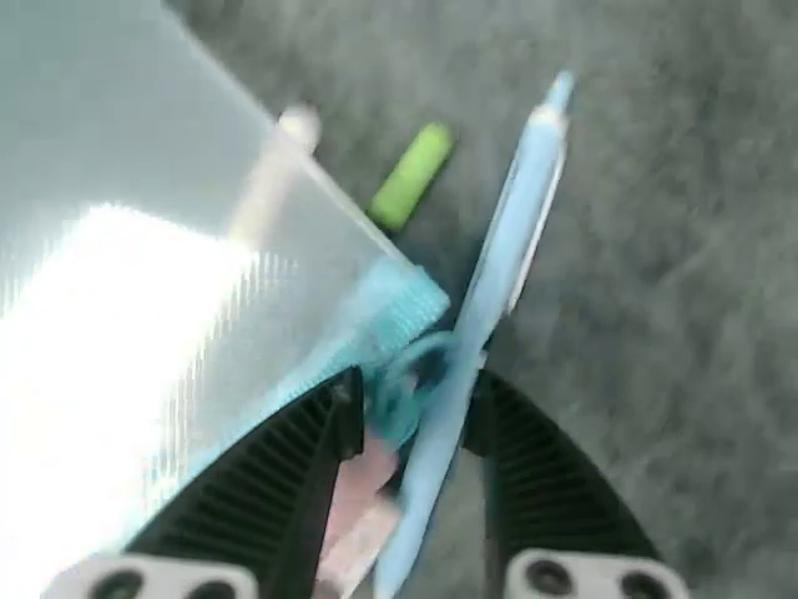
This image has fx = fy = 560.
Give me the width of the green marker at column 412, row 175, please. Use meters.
I'd estimate 0.010 meters.

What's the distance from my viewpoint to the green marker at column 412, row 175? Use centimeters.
About 14.3 centimeters from the camera.

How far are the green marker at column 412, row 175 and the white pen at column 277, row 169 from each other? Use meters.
That's roughly 0.034 meters.

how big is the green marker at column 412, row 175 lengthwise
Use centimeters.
Around 3.2 centimeters long.

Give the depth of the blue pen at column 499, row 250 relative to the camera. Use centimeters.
Its depth is about 14.7 centimeters.

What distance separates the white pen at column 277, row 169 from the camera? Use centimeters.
Its depth is about 14.4 centimeters.

